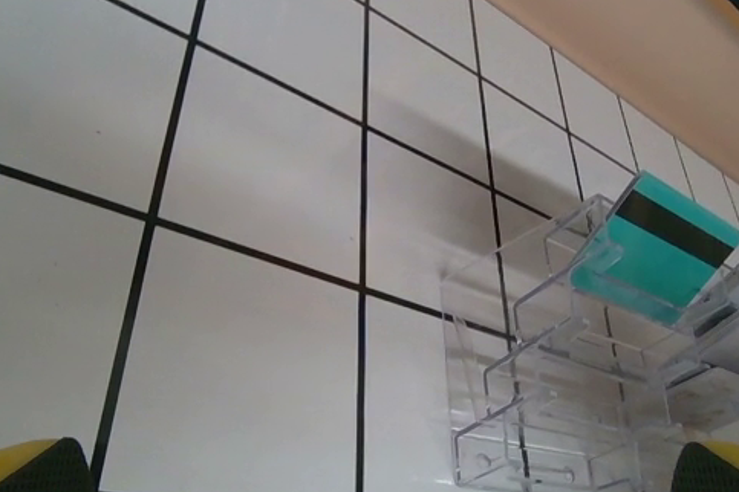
Question: Is a leftward sweep from the image centre the one that risks meeting the teal card located at 651,254?
Answer: no

Question: On a round trip from its current spot to the teal card located at 651,254 and back, does the gripper's return leg head left in the camera view?
Answer: yes

